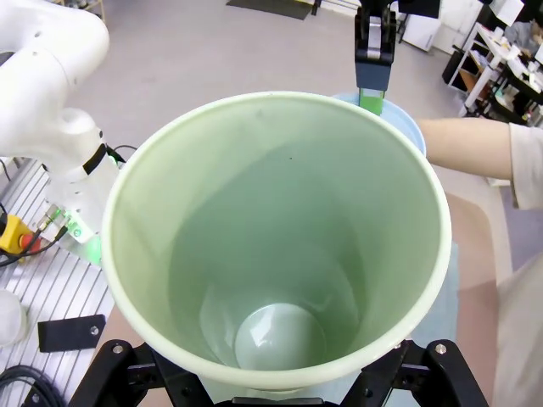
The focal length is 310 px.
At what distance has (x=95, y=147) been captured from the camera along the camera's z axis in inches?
16.57

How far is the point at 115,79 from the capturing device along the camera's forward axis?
1.931m

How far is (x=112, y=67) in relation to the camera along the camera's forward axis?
6.592 ft

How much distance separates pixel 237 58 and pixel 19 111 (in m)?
2.223

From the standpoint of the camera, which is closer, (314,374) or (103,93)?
(314,374)

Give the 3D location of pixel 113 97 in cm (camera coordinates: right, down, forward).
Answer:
(-111.7, -77.6, 182.1)

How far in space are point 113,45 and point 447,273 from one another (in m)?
2.922

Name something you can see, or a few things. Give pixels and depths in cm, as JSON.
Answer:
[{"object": "yellow stop button", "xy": [14, 232], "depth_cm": 45.3}]

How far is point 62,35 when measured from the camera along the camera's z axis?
0.286 metres

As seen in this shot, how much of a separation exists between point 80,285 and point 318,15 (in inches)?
135.03

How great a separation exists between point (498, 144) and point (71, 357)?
76.2cm

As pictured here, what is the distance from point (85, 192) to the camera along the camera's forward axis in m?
0.451

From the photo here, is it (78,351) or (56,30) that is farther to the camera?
(78,351)

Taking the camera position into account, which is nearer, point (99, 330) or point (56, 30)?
point (56, 30)

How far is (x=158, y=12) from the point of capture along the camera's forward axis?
2.613 metres

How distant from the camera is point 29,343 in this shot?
41.0cm

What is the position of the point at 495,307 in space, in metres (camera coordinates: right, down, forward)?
(0.383, 0.168, 0.421)

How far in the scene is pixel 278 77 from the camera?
2.120m
